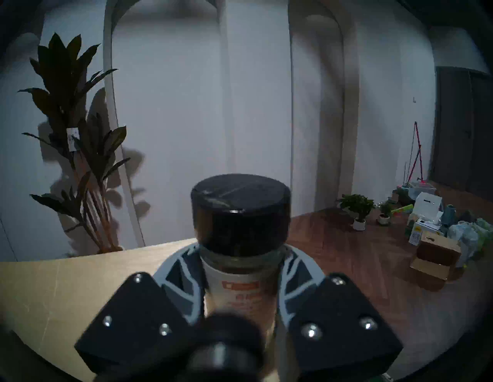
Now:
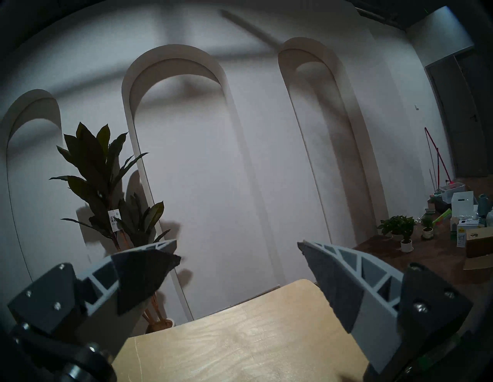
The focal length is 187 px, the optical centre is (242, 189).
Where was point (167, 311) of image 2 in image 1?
[119, 239]
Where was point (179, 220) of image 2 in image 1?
[142, 150]
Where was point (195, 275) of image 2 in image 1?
[152, 208]
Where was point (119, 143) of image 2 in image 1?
[89, 55]
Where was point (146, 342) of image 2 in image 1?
[69, 265]
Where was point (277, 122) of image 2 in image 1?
[269, 67]
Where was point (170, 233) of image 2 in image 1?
[131, 161]
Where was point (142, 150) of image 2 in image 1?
[113, 66]
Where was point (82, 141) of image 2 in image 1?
[53, 52]
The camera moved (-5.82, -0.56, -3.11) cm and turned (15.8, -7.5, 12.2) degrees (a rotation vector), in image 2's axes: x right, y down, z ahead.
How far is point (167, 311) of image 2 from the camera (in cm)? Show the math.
Same point in image 1: (119, 239)
Lens distortion: too large to triangulate
Depth ≈ 122.4 cm
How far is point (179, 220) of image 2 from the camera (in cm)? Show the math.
Same point in image 1: (142, 150)
Lens distortion: small
With the camera's turn undone = (142, 150) rotated by (-15.8, 7.5, -12.2) degrees = (172, 221)
Shift in x = 172 - 179 = -7 px, too small to triangulate
Depth ≈ 146.8 cm
